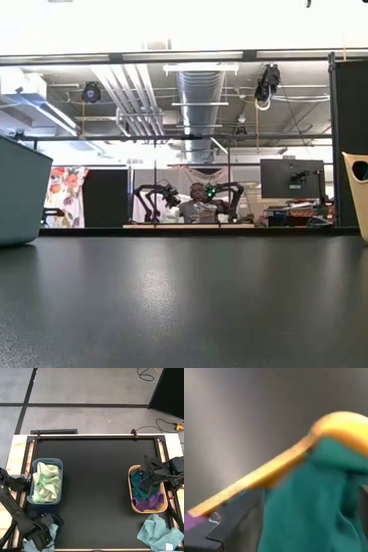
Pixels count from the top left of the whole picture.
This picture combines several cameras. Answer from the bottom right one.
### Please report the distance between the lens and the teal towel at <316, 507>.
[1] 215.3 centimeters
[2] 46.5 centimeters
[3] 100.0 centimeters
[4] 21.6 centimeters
4

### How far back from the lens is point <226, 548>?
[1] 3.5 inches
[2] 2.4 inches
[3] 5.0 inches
2

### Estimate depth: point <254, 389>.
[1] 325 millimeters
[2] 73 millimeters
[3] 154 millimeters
1

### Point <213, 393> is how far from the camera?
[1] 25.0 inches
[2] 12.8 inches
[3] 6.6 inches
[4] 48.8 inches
2

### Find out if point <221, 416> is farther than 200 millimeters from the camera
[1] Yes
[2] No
1

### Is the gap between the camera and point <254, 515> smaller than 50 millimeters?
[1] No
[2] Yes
1

